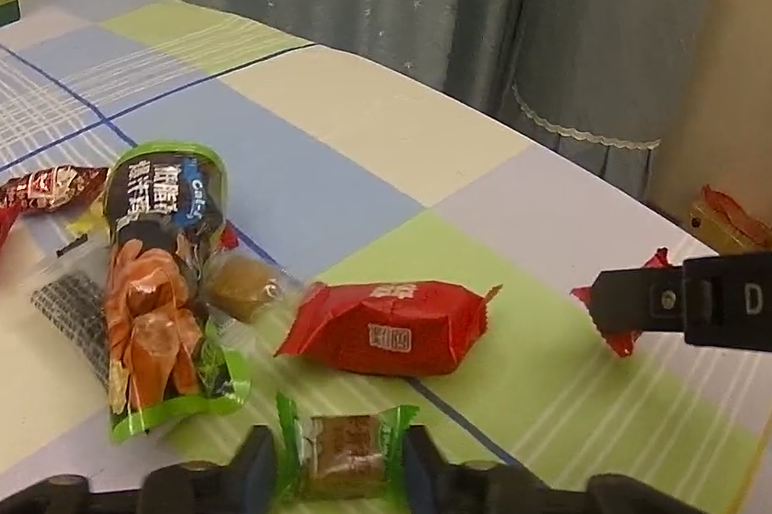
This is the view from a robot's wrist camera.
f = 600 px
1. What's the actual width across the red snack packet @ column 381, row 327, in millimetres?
~29 millimetres
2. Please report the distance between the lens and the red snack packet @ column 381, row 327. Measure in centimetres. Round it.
~18 centimetres
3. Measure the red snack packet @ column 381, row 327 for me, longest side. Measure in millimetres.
~62 millimetres
